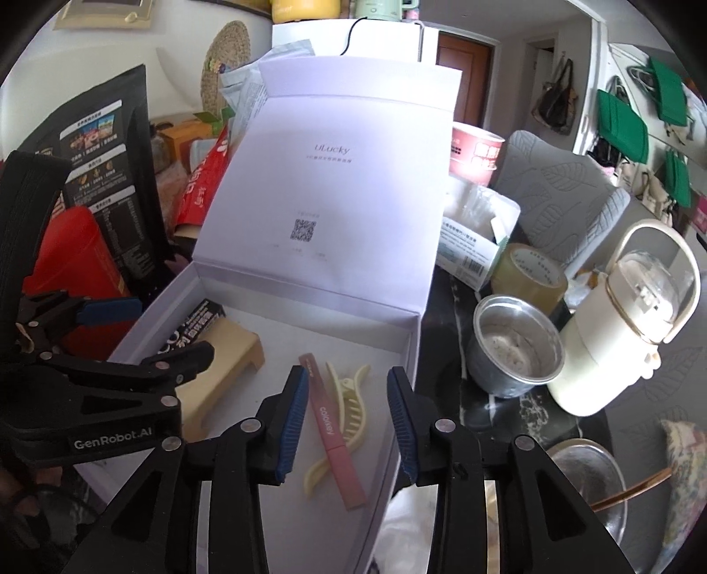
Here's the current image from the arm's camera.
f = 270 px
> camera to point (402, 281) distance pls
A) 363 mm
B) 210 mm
B
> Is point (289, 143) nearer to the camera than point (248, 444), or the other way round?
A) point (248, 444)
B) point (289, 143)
A
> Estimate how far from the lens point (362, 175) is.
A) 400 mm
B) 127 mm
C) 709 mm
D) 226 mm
D
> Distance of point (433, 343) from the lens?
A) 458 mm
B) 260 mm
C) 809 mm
B
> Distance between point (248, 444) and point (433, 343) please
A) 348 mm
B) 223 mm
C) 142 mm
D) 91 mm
B
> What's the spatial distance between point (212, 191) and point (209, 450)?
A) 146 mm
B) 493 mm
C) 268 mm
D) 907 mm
C
